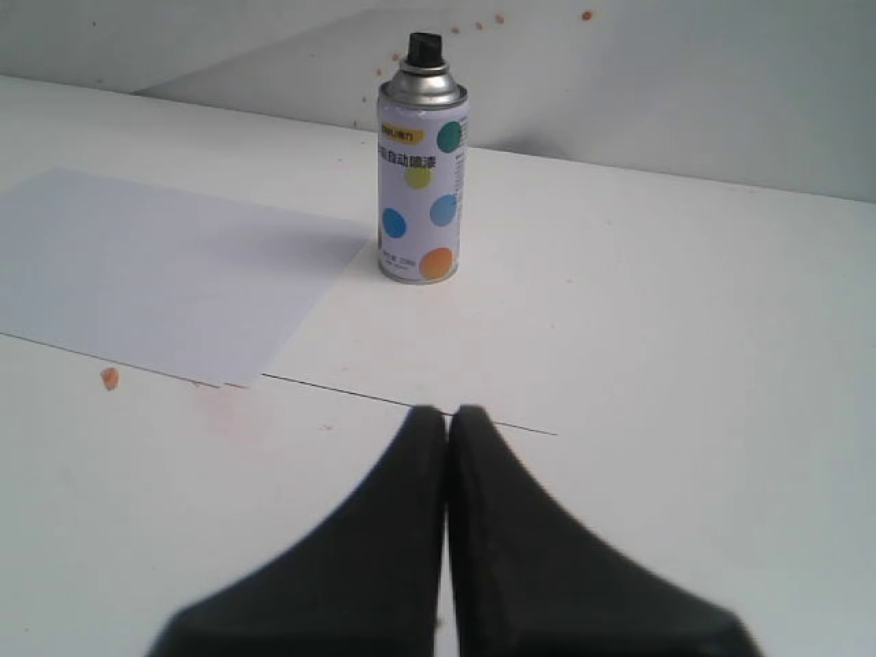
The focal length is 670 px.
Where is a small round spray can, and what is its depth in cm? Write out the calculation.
Position in the image: (420, 103)
Edges: (422, 33), (422, 282)
Apparent span = 282 - 33 = 249 px
Real span ≈ 16.6 cm
Distance from the camera = focal length * real span / apparent span = 670 * 16.6 / 249 = 44.7 cm
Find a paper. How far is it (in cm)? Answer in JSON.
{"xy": [171, 281], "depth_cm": 48.0}
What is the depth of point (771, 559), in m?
0.312
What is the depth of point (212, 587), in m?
0.287
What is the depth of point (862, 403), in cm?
40.5
